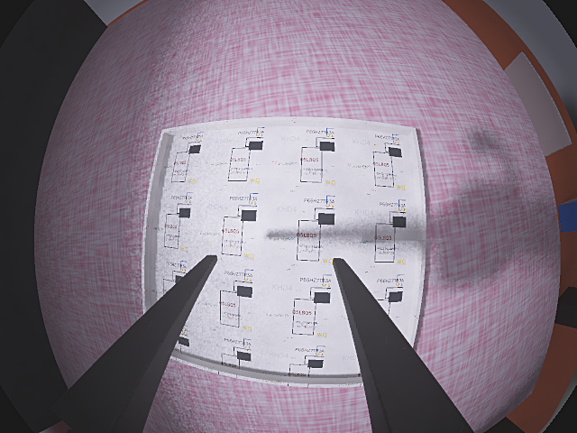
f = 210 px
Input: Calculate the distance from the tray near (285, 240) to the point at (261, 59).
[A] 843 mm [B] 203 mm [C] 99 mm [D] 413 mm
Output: B
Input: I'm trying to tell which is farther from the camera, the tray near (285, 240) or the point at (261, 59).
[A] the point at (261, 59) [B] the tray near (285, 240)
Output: A
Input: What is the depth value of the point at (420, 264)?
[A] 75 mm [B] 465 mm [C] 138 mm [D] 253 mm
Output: C
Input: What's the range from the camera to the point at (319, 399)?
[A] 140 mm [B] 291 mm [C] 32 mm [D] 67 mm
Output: A
